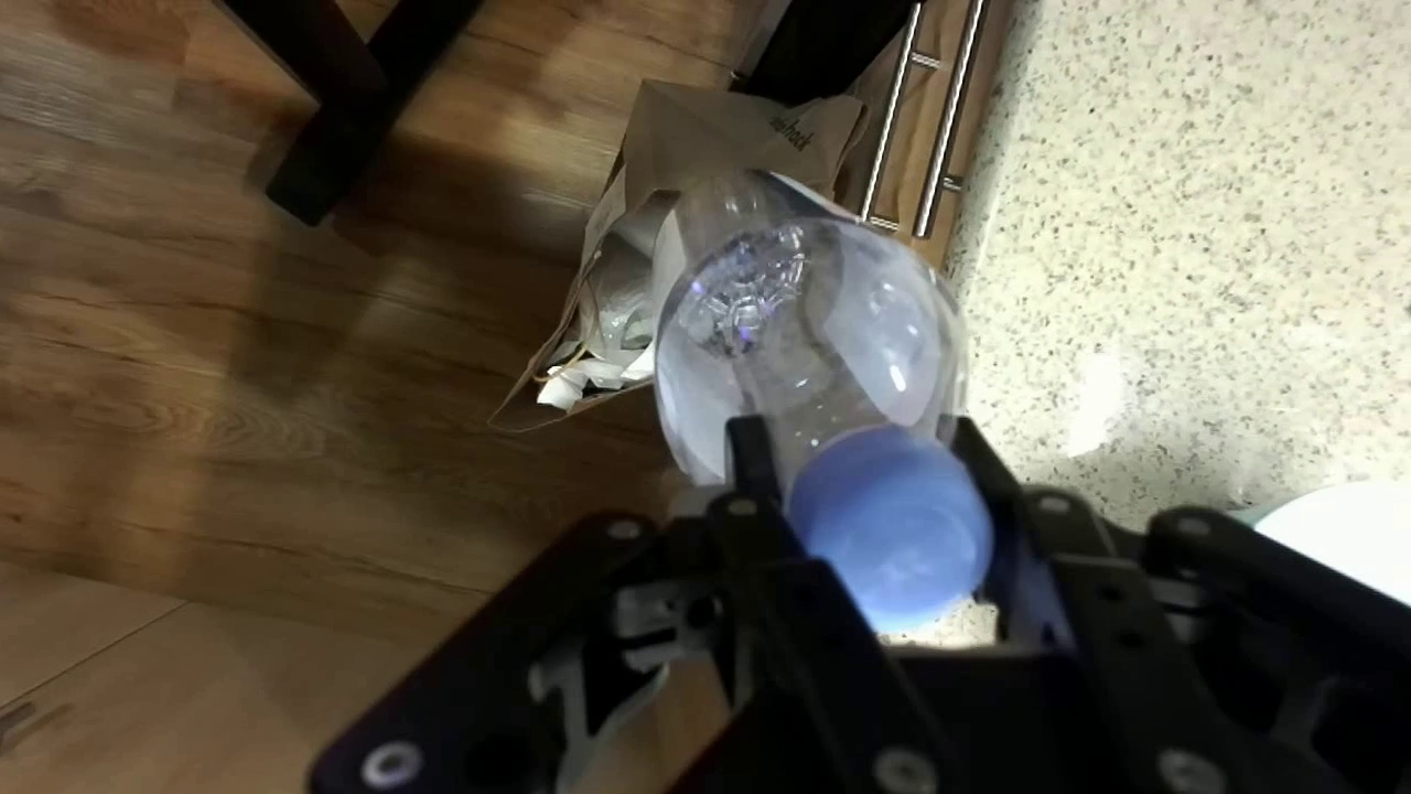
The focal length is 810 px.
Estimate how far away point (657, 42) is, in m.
1.212
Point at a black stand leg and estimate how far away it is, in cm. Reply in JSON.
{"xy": [394, 53], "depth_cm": 106.6}
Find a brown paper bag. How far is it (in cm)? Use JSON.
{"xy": [702, 130], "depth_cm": 83.0}
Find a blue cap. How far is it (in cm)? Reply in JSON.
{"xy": [889, 516], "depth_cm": 13.5}
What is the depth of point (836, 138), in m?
0.697
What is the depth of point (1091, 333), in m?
0.414
